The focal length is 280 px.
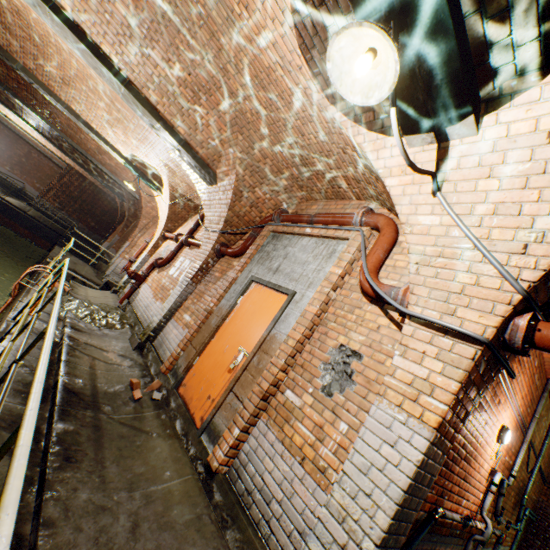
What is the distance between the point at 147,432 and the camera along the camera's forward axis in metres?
3.56

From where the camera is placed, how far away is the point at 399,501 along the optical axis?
1850mm

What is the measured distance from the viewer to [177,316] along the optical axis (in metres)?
6.04

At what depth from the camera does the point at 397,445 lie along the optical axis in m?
2.03

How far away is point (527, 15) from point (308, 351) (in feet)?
10.3

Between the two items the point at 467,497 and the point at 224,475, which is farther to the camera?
the point at 467,497

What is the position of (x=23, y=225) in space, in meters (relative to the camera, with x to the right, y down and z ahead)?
(-15.90, -3.11, 17.48)

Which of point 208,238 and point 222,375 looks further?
point 208,238

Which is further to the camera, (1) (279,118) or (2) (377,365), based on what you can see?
(1) (279,118)

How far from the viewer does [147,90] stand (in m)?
4.88

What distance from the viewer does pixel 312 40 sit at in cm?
257

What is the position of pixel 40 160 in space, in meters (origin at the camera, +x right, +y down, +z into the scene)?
(-22.47, -10.98, 26.41)

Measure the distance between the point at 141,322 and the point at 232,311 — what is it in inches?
145

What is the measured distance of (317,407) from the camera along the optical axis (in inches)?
110

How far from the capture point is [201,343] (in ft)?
15.3

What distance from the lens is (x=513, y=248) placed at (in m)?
2.01

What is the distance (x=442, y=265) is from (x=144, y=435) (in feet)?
12.8

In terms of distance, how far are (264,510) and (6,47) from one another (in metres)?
11.7

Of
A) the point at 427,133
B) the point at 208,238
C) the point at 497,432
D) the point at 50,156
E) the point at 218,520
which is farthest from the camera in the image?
the point at 50,156

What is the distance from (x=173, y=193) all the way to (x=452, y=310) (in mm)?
9260

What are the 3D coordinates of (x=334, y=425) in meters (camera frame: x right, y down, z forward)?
(0.56, 1.41, 2.60)

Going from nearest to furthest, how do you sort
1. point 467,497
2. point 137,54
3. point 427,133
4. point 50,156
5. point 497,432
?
point 427,133 → point 467,497 → point 497,432 → point 137,54 → point 50,156

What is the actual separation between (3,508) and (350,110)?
140 inches
